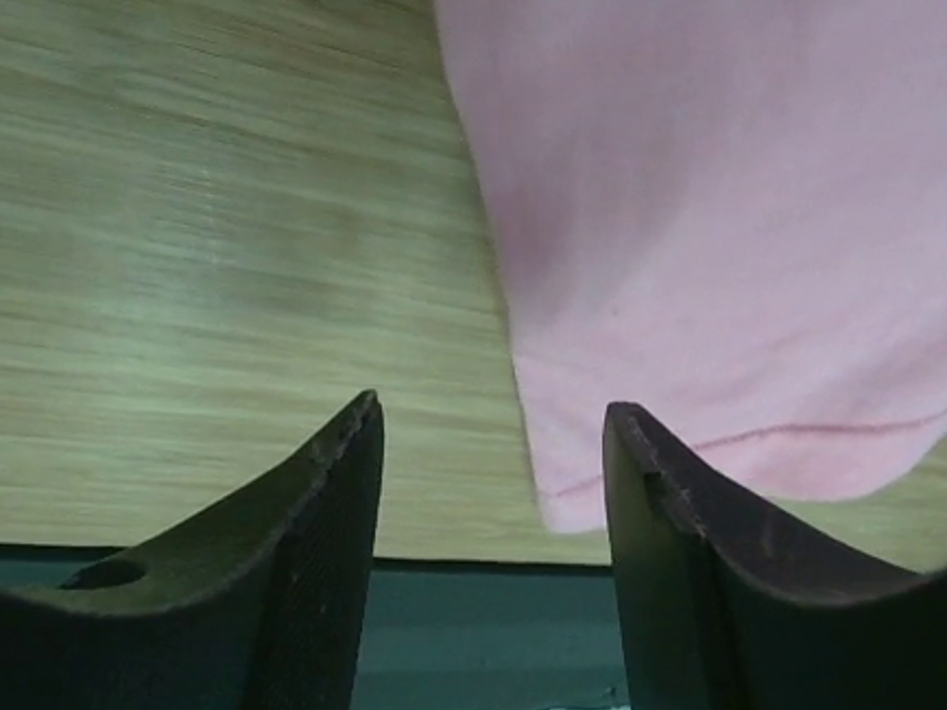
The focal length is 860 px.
left or right of the jaws: the pink fabric @ [832, 77] Right, judging by the image.
remaining end effector advance to the pink fabric @ [832, 77]? About 38 millimetres along the axis.
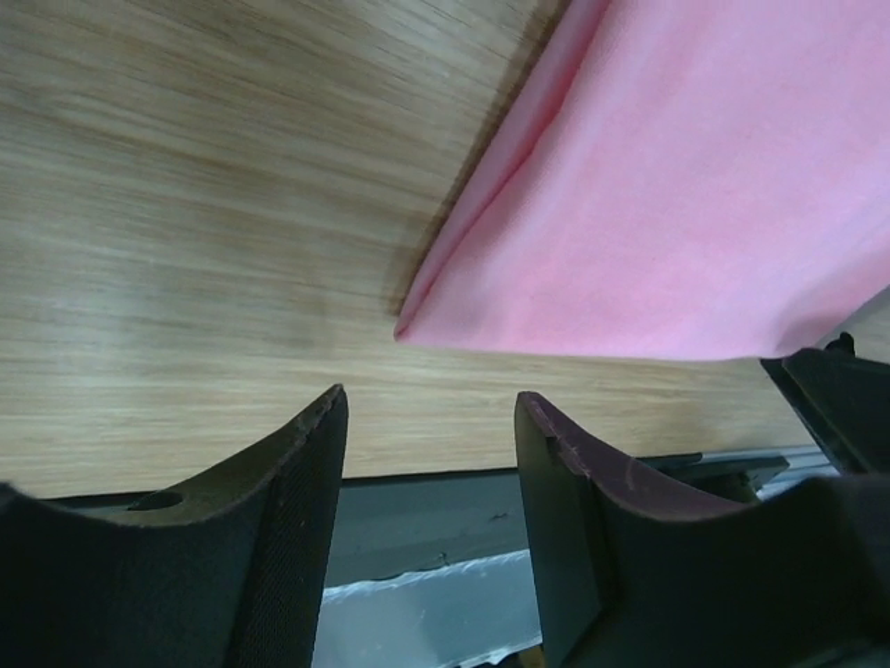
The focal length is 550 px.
left or right of the jaws: the wrinkled pink fabric @ [675, 198] Right, judging by the image.
remaining end effector advance to the wrinkled pink fabric @ [675, 198]? About 41 millimetres along the axis.
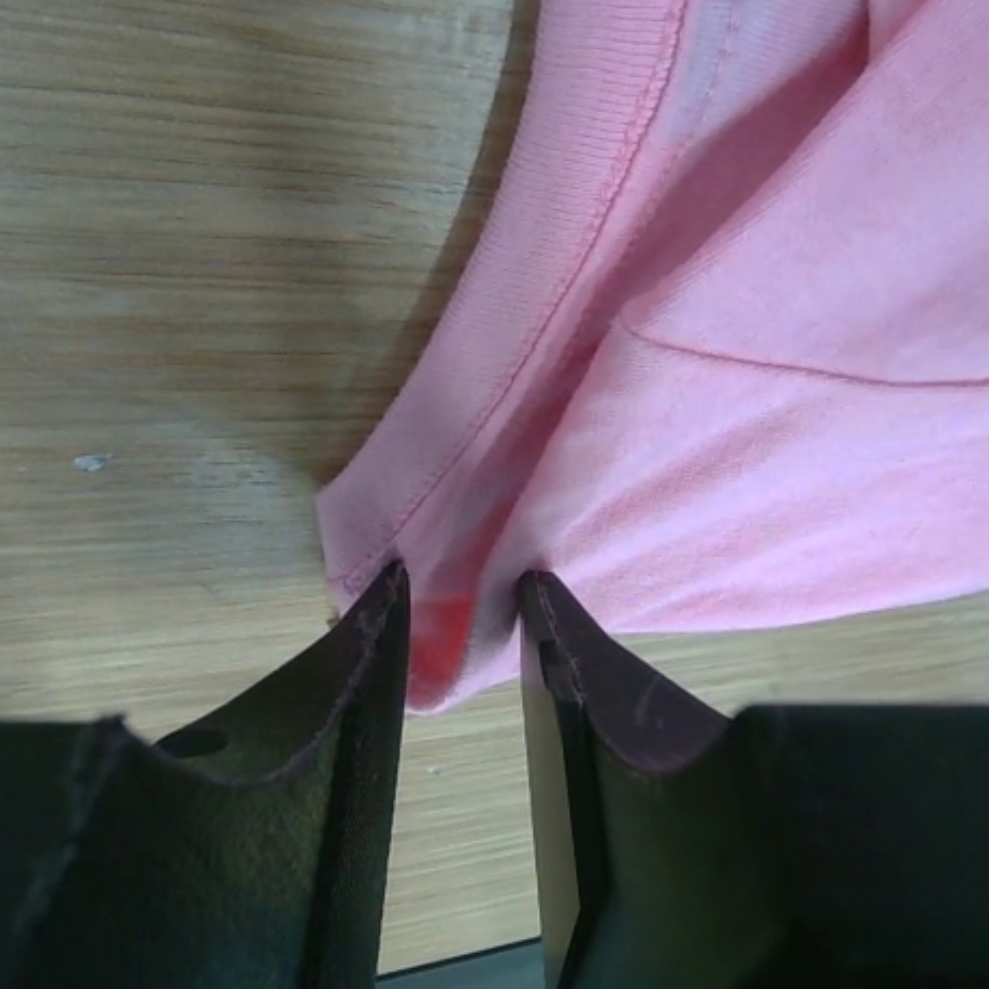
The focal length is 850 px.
left or right of the jaws: the pink fabric @ [803, 342] Right, judging by the image.
remaining end effector advance to the pink fabric @ [803, 342]? About 14 millimetres along the axis.
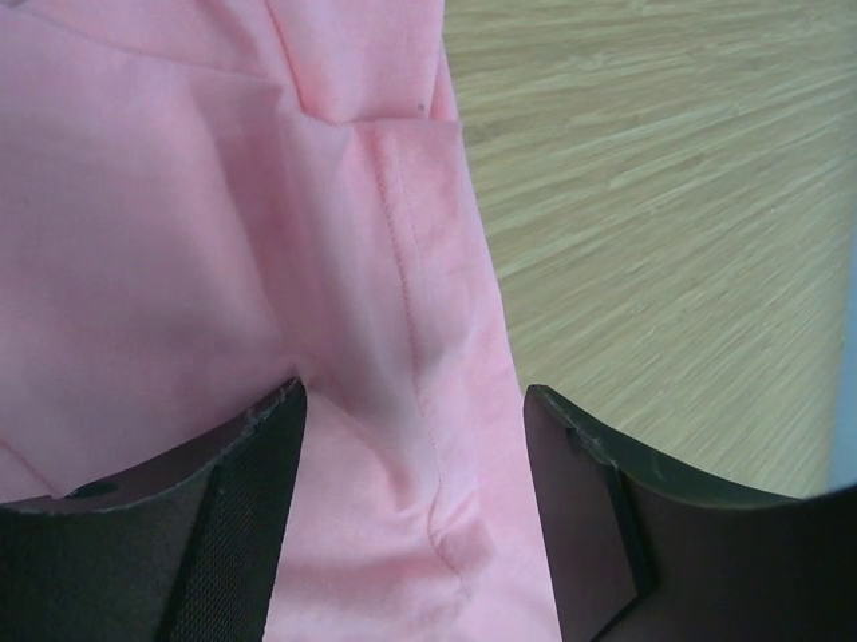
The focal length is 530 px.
left or right of the jaws: the wrinkled pink fabric @ [239, 213] Left, judging by the image.
remaining end effector advance to the wrinkled pink fabric @ [239, 213]? About 25 millimetres along the axis.
